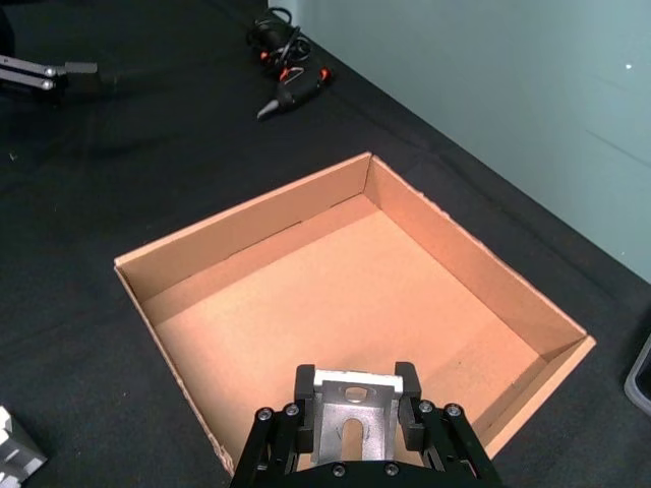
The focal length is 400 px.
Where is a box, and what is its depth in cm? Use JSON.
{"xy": [340, 269], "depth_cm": 29.0}
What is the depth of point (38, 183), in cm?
31.3
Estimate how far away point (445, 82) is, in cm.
71.5
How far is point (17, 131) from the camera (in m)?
0.349
